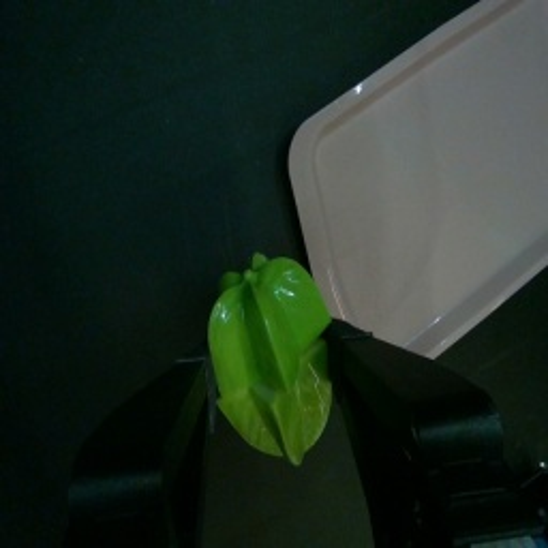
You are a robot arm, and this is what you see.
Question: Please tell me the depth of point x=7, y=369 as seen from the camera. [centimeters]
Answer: 16.9 cm from the camera.

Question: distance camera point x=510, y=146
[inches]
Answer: Estimated at 8.6 in.

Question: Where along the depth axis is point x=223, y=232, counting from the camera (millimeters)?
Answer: It's 183 mm away.

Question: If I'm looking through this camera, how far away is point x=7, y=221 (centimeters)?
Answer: Estimated at 15.7 cm.

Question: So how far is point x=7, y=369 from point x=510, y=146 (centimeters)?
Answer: That's roughly 31.2 cm.

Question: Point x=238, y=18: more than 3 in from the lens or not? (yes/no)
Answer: yes

